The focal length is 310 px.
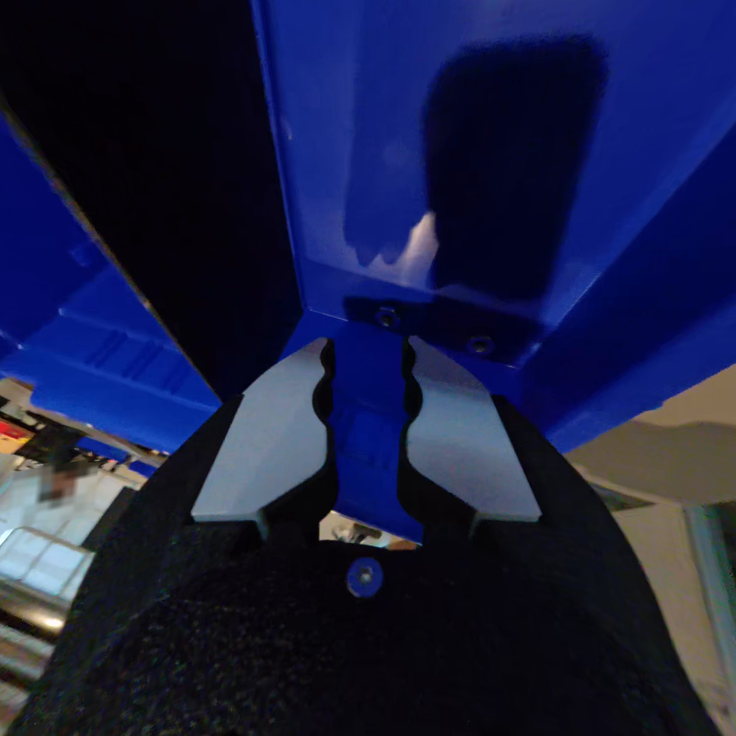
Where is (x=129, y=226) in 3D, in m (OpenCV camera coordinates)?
(-0.055, -0.032, 0.071)

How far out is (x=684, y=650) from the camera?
62.69 inches

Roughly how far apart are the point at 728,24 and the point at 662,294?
0.192 ft

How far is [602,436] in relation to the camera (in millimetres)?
207

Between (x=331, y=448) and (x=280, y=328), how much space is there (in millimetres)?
102

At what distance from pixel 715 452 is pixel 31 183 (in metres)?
0.40

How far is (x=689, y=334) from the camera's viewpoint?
78 millimetres

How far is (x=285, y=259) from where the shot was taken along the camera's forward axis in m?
0.14

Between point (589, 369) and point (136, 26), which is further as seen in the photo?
point (589, 369)

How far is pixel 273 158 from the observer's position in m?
0.12

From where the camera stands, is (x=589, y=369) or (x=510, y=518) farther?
(x=589, y=369)

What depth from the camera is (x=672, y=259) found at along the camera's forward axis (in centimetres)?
8.8

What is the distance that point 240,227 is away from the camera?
109 millimetres

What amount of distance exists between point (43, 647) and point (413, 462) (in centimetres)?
607.4

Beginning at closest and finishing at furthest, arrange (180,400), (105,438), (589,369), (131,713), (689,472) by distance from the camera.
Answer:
(131,713) < (589,369) < (180,400) < (689,472) < (105,438)

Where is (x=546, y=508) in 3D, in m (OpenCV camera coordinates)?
(0.038, 0.029, 0.065)

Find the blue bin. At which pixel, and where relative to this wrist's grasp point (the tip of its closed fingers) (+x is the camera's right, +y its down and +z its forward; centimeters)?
(398,119), offset (1.0, -7.1, -4.4)

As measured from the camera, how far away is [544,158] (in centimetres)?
9.6
